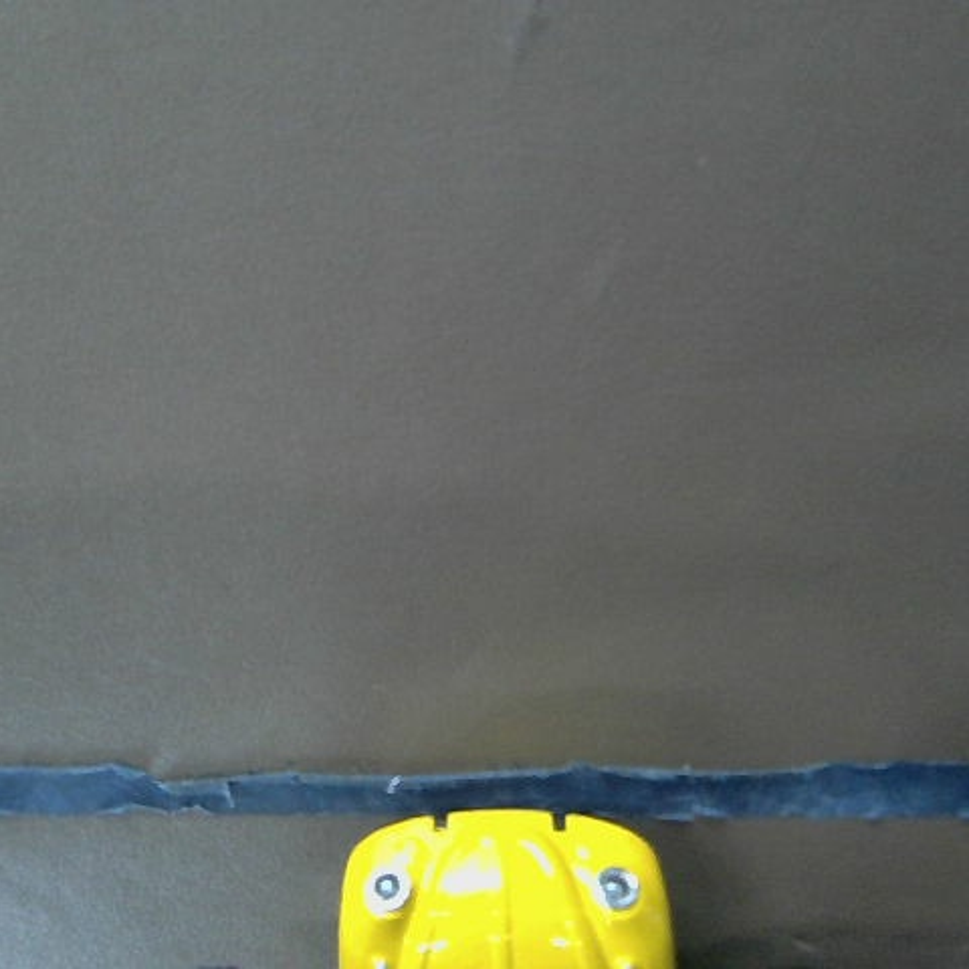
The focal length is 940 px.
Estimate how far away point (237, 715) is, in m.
0.15
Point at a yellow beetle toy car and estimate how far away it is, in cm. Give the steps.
Position in the image: (465, 889)
Edges: (344, 889), (663, 889)
Span in the image = 663 - 344 = 319 px
Real span ~ 4.4 cm
Distance = focal length * real span / span in the image = 940 * 4.4 / 319 = 13.0 cm
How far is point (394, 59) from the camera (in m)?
0.12
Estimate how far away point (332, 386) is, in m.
0.13
